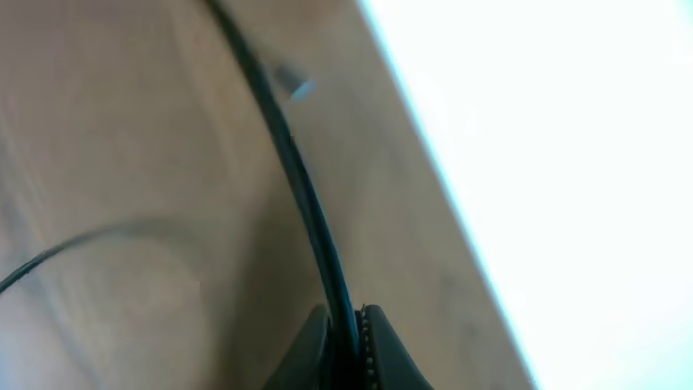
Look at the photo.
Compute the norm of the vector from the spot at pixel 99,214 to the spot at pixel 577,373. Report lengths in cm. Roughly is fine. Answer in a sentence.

The actual distance between the spot at pixel 99,214 and the spot at pixel 577,373 is close to 69 centimeters.

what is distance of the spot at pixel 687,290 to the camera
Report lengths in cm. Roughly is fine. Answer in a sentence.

The spot at pixel 687,290 has a depth from the camera of 45 centimeters.

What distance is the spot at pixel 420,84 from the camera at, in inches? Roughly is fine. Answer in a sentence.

In camera coordinates, the spot at pixel 420,84 has a depth of 24 inches.

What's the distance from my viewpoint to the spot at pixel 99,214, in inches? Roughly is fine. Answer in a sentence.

The camera sees the spot at pixel 99,214 at a depth of 13 inches.

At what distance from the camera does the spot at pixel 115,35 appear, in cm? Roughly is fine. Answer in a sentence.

The spot at pixel 115,35 is at a depth of 37 centimeters.

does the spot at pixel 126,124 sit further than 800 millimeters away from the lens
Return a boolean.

false

